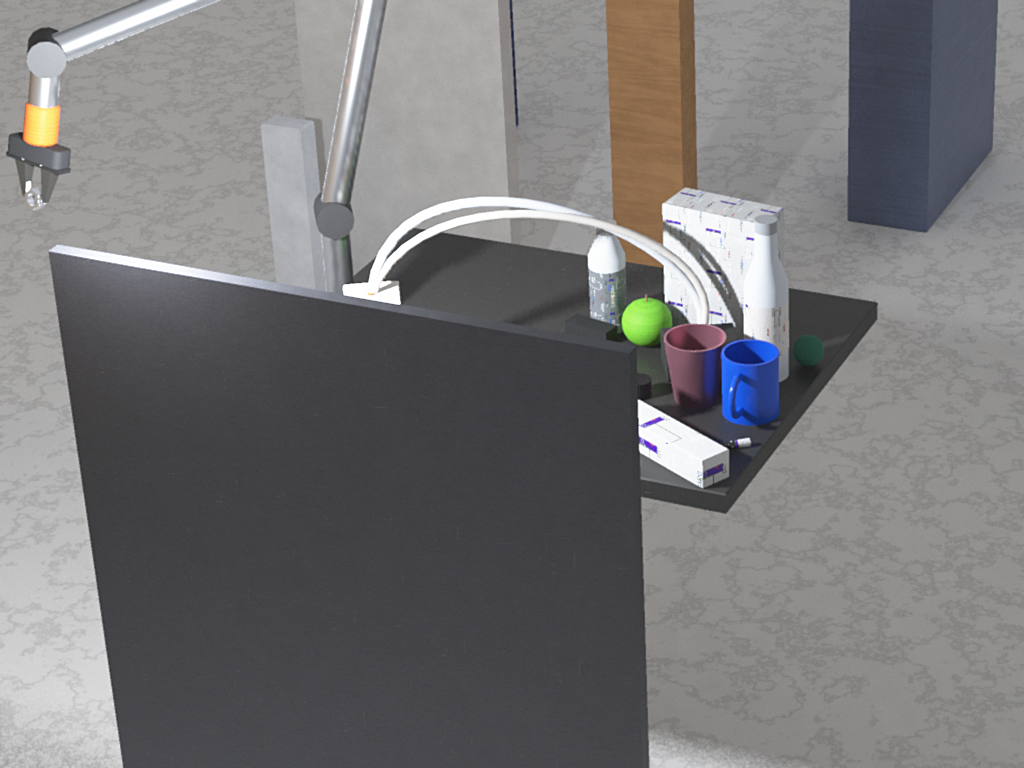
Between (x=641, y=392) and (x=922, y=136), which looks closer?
(x=641, y=392)

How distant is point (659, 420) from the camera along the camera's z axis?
345.4cm

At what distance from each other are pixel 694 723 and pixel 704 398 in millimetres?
882

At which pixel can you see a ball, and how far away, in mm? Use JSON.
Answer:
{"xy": [808, 350], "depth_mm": 3626}

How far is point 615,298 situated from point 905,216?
223.1cm

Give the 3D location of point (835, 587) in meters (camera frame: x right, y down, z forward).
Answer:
(0.557, 0.350, 4.598)

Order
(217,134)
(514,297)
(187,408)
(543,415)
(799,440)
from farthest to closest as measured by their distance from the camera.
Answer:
(217,134)
(799,440)
(514,297)
(187,408)
(543,415)

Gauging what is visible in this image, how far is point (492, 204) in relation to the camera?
3.556 m

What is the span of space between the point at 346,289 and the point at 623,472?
693 millimetres

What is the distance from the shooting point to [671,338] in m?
3.570

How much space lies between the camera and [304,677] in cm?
340.5

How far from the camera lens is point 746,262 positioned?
3629 mm

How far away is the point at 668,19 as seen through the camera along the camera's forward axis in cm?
526.3

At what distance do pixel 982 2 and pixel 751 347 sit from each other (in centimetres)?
262.1

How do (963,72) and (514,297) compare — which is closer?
(514,297)

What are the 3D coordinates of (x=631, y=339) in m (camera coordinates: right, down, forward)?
(0.166, -0.062, 3.712)

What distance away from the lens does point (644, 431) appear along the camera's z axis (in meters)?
3.440

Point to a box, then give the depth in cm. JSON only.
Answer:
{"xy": [681, 448], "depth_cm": 338.7}

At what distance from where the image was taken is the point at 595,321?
3752 millimetres
